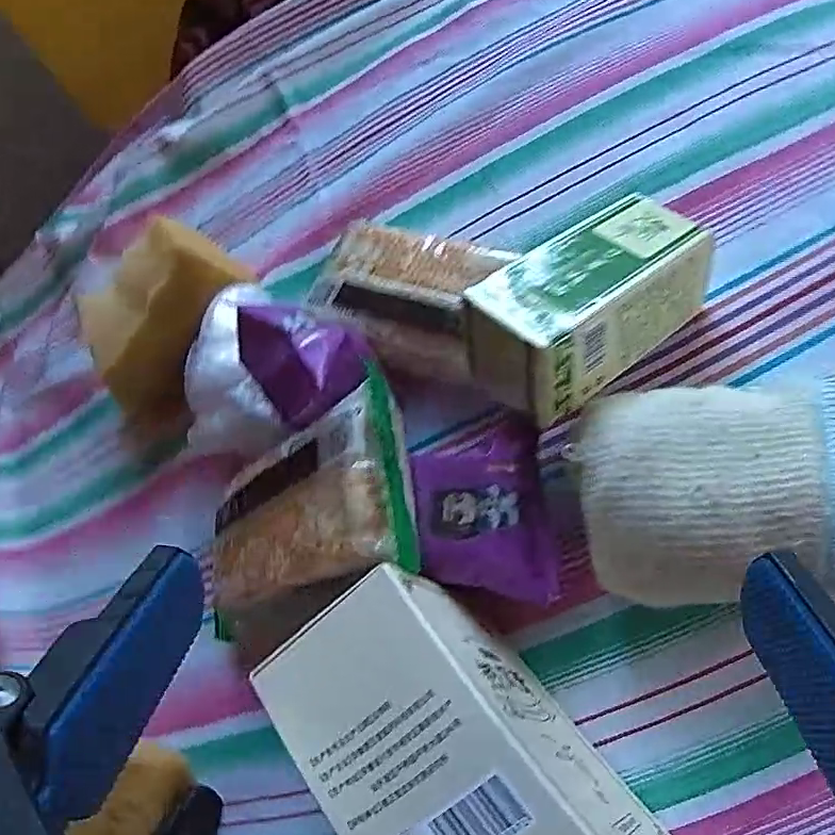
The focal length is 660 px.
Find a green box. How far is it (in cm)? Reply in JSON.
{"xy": [606, 291], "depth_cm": 16.4}
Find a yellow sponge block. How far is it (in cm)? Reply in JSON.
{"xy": [144, 320], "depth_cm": 24.9}
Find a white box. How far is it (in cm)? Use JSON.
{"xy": [475, 809], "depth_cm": 11.1}
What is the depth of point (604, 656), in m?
0.164
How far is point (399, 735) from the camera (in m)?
0.126
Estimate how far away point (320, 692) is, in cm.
13.8
